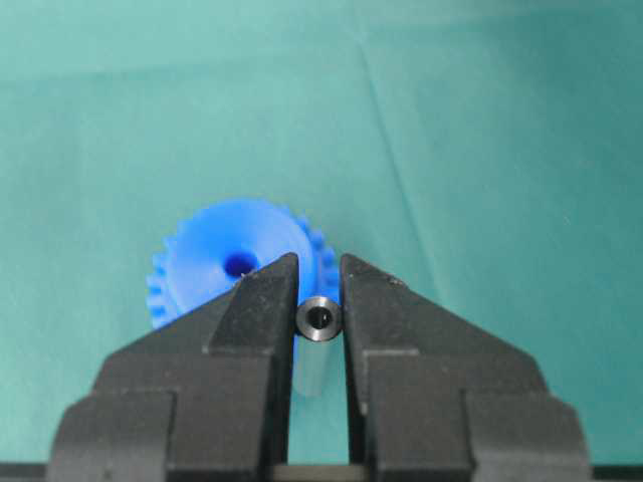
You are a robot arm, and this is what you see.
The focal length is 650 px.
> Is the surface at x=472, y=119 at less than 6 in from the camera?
No
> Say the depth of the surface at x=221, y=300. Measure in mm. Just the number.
117
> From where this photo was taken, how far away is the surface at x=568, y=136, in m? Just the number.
0.347
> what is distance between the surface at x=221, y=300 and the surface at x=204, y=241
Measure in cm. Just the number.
14.9
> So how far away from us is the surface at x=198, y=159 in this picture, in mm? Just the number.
337
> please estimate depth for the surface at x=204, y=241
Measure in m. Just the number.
0.262
